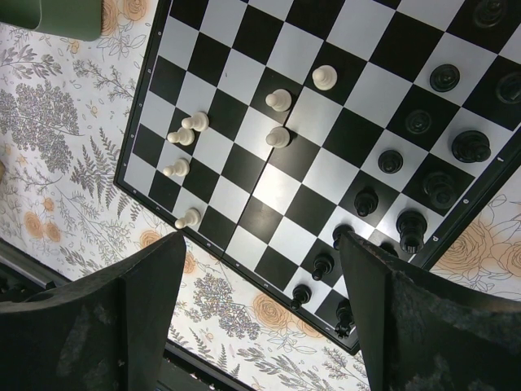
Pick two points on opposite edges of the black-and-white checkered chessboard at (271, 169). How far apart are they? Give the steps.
Physical size: about 30.7 cm
Edge pixels: (120, 169), (484, 169)
Size in pixels = 484 - 120 = 364 px
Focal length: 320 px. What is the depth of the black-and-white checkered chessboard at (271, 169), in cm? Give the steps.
Distance from the camera = focal length * physical size / size in pixels = 320 * 30.7 / 364 = 27.0 cm
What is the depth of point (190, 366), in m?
0.382
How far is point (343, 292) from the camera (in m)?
0.255
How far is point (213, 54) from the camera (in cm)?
24.7
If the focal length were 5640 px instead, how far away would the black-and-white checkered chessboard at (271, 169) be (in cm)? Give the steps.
Distance from the camera = focal length * physical size / size in pixels = 5640 * 30.7 / 364 = 475.7 cm
